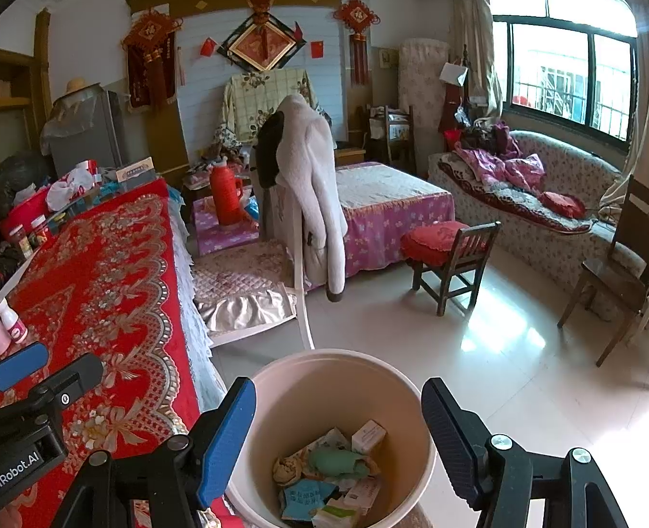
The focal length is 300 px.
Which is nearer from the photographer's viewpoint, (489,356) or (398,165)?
(489,356)

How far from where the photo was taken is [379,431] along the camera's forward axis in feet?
1.357

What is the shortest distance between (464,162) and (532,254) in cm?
94.1

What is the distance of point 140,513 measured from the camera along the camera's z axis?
0.549 ft

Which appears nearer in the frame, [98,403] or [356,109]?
[98,403]

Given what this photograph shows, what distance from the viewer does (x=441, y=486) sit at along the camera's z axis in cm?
72.5

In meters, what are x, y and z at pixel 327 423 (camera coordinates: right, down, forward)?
(0.005, 0.283, 0.474)

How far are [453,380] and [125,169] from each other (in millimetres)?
1503

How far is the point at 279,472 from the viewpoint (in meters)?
0.403

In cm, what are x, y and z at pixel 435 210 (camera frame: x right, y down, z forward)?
(67.1, -33.8, 170.5)

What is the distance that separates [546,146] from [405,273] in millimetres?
1807

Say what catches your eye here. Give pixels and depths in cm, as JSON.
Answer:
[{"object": "blue wrapper", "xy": [305, 495], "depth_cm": 36.3}, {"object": "bin", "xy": [409, 413], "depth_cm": 34.3}, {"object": "small white box", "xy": [369, 435], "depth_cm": 40.8}]

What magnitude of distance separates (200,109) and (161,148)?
20.06 inches

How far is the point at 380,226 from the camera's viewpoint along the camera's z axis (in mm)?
1602

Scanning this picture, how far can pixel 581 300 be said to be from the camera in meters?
1.377

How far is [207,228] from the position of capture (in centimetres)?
147.2

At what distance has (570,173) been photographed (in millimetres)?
1719

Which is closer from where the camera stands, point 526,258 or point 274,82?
point 526,258
